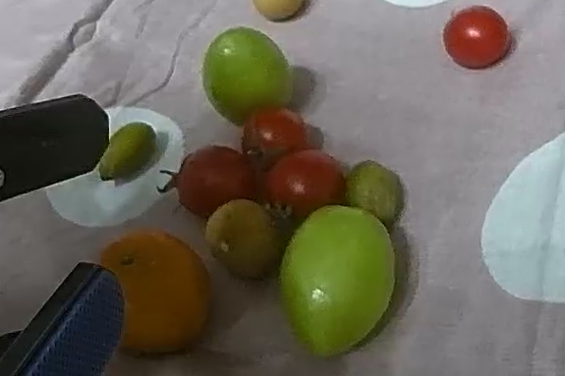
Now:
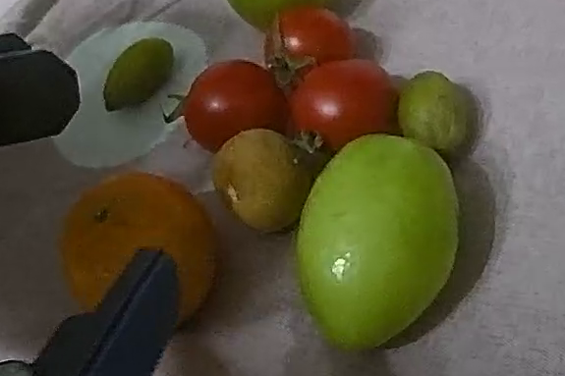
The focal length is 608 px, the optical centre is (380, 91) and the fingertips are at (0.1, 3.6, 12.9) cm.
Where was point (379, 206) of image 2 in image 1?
[340, 255]
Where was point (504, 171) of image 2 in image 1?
[426, 232]
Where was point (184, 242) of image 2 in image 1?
[191, 283]
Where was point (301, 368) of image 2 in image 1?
[284, 371]
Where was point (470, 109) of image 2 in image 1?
[399, 188]
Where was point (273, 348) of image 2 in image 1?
[261, 358]
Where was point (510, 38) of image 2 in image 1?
[431, 135]
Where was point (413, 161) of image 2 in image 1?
[362, 224]
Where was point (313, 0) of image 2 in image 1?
[278, 102]
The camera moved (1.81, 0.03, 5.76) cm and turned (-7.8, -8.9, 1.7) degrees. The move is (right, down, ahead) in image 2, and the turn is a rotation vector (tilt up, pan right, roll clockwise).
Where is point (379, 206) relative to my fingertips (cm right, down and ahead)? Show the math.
In image 1: (340, 255)
Lens distortion: small
Without the rotation = (340, 255) rotated by (7.8, 8.9, -1.7) degrees = (438, 169)
Parallax in x = 438 - 379 = 59 px
Pixels from centre = 438 - 380 = 58 px
Depth = (focal length · move right - pixels from centre · move ahead) / parallax = (608 · 1.81 - 58 · 5.76) / 59 = (1100.48 - 334.08) / 59 = 766.4 / 59 = 13.0 cm
Right of the camera = (x - centre x) · depth / focal length = (379 - 380) · 13.0 / 608 = 0.0 cm
Down from the camera = (y - centre y) · depth / focal length = (206 - 91) · 13.0 / 608 = 2.5 cm
From the fingertips = (right, down, depth) - fingertips = (0.0, 2.5, 13.0) - (0.1, 3.6, 12.9) = (-0.1, -1.1, 0.1) cm
Between the fingers? maybe
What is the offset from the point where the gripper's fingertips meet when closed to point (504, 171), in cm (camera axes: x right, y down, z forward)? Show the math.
In image 1: (426, 232)
Lens distortion: too large to triangulate
Estimated depth ≈ 15.3 cm
Right of the camera = (x - centre x) · depth / focal length = (504 - 380) · 15.3 / 608 = 3.1 cm
Down from the camera = (y - centre y) · depth / focal length = (171 - 91) · 15.3 / 608 = 2.0 cm
From the fingertips = (right, down, depth) - fingertips = (3.1, 2.0, 15.3) - (0.1, 3.6, 12.9) = (3.0, -1.6, 2.4) cm
Between the fingers? no
